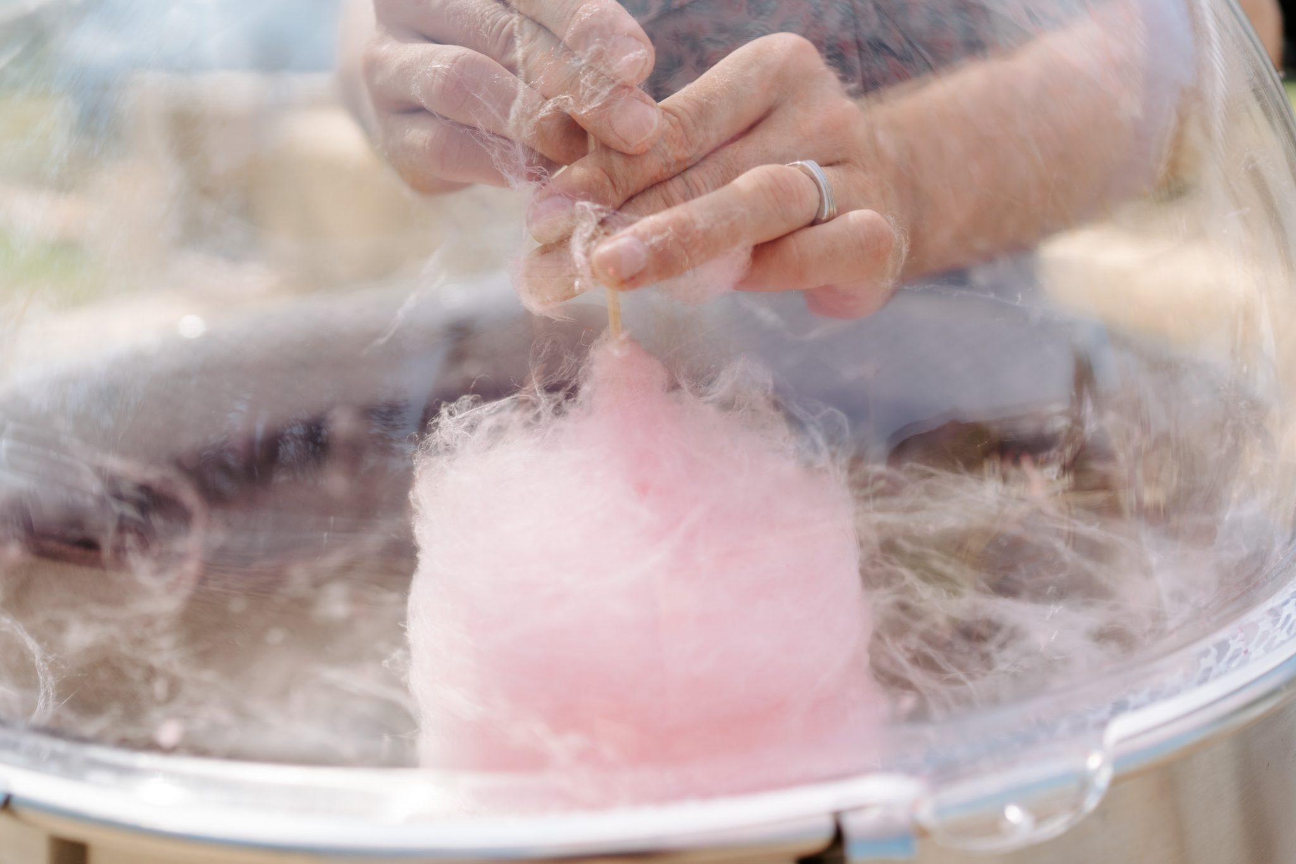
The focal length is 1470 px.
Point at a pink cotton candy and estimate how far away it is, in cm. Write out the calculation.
Location: (635, 594)
Opposite edges: (417, 504), (880, 702)
Size in pixels = √((880 − 417)² + (702 − 504)²) = 504 px
Actual size ≈ 15.0 cm
Distance = focal length × actual size ÷ size in pixels = 1470 × 15.0 ÷ 504 = 43.8 cm
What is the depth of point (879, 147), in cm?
47.8
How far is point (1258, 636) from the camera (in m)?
0.466
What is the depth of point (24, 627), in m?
0.510
